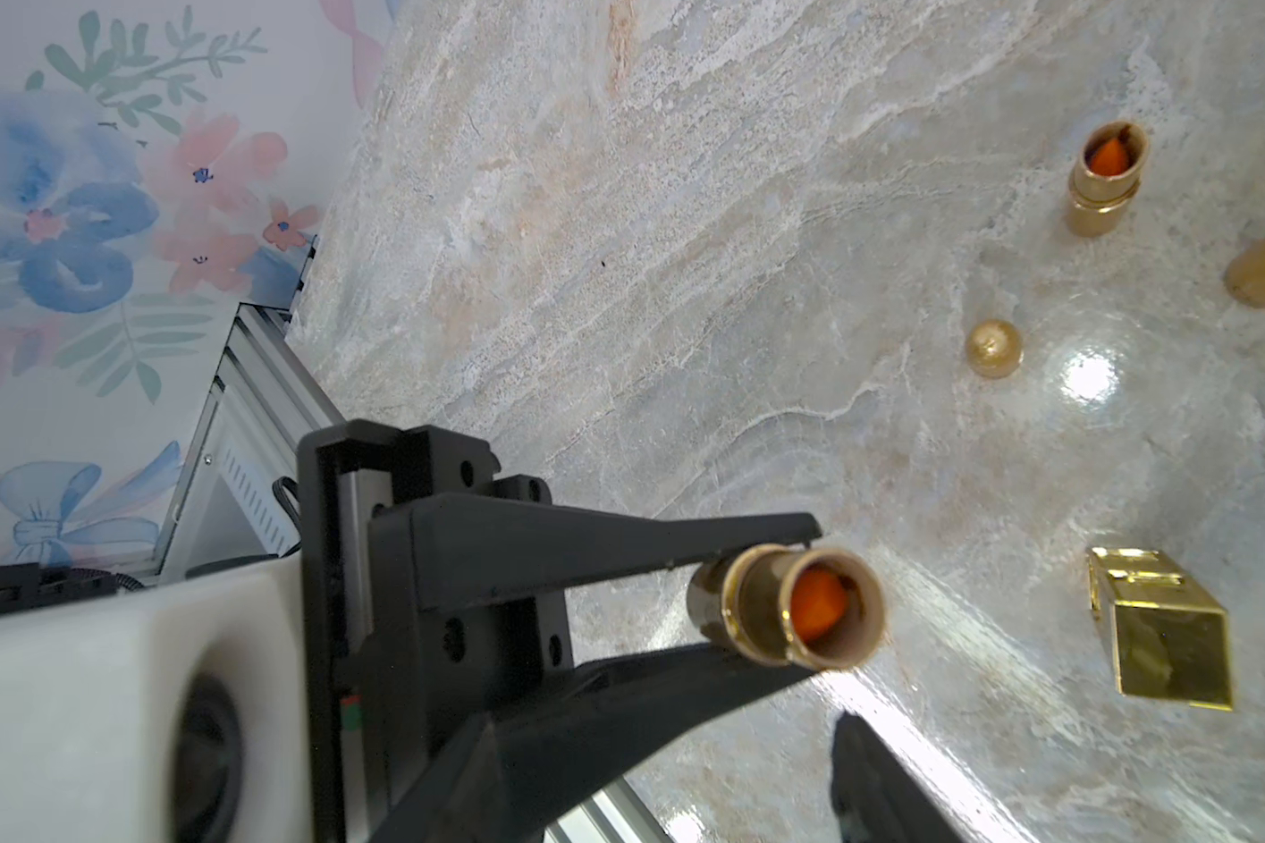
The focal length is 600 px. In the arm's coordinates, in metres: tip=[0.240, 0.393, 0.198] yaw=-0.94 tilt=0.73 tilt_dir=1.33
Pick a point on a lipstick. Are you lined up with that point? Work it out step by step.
Lipstick: pixel (788, 612)
Where the gripper would land if lowered vertically: (715, 712)
Error right in the image ≈ 0.019 m
Error up in the image ≈ 0.021 m
Image right, in the arm's axes = (cos(yaw), sin(yaw)) = (cos(-0.94), sin(-0.94)) = (0.590, -0.808)
Image up, in the arm's axes = (-sin(yaw), cos(yaw)) = (0.808, 0.590)
Move = error right · image right + error up · image up = 0.019 · (0.590, -0.808) + 0.021 · (0.808, 0.590) = (0.028, -0.003) m
New position = tip + move = (0.240, 0.393) + (0.028, -0.003) = (0.268, 0.390) m
Distance to move = √(0.028² + (-0.003)²) = 0.028 m
Lined up (within 0.02 m)? 0.028 ≥ 0.02, so no
